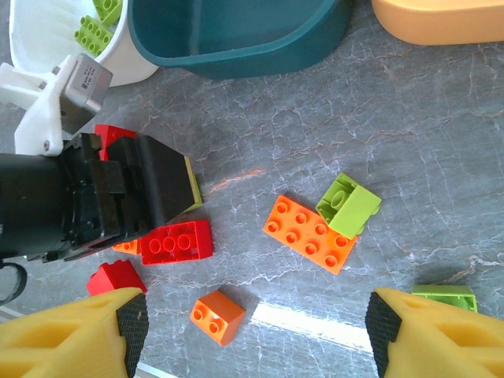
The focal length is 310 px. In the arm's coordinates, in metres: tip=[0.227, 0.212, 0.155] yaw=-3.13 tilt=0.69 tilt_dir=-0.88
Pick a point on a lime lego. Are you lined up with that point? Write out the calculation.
Lime lego: at (349, 205)
Where the gripper would land if lowered straight down: (344, 248)
Error right in the picture ~ 0.007 m
Error up in the picture ~ 0.029 m
Picture right, in the arm's axes = (cos(yaw), sin(yaw)) = (cos(-3.13), sin(-3.13)) = (-1.000, -0.012)
Picture up, in the arm's axes = (-sin(yaw), cos(yaw)) = (0.012, -1.000)
Move = error right * picture right + error up * picture up = 0.007 * (-1.000, -0.012) + 0.029 * (0.012, -1.000) = (-0.007, -0.029) m
New position = tip + move = (0.227, 0.212) + (-0.007, -0.029) = (0.220, 0.183) m
Length of the move = sqrt((-0.007)**2 + (-0.029)**2) = 0.030 m
Lined up (within 0.02 m)? 0.030 >= 0.02, so no
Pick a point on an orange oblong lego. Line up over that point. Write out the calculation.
Orange oblong lego: at (309, 233)
Where the gripper would land if lowered straight down: (344, 248)
Error right in the picture ~ -0.025 m
Error up in the picture ~ 0.009 m
Picture right, in the arm's axes = (cos(yaw), sin(yaw)) = (cos(-3.13), sin(-3.13)) = (-1.000, -0.012)
Picture up, in the arm's axes = (-sin(yaw), cos(yaw)) = (0.012, -1.000)
Move = error right * picture right + error up * picture up = -0.025 * (-1.000, -0.012) + 0.009 * (0.012, -1.000) = (0.025, -0.009) m
New position = tip + move = (0.227, 0.212) + (0.025, -0.009) = (0.252, 0.203) m
Length of the move = sqrt(0.025**2 + (-0.009)**2) = 0.027 m
Lined up before the move (within 0.02 m)? 0.027 >= 0.02, so no
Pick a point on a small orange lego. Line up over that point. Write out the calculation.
Small orange lego: at (216, 316)
Where the gripper would land if lowered straight down: (344, 248)
Error right in the picture ~ -0.092 m
Error up in the picture ~ -0.053 m
Picture right, in the arm's axes = (cos(yaw), sin(yaw)) = (cos(-3.13), sin(-3.13)) = (-1.000, -0.012)
Picture up, in the arm's axes = (-sin(yaw), cos(yaw)) = (0.012, -1.000)
Move = error right * picture right + error up * picture up = -0.092 * (-1.000, -0.012) + (-0.053) * (0.012, -1.000) = (0.091, 0.054) m
New position = tip + move = (0.227, 0.212) + (0.091, 0.054) = (0.318, 0.266) m
Length of the move = sqrt(0.091**2 + 0.054**2) = 0.106 m
Lined up before the move (within 0.02 m)? 0.106 >= 0.02, so no
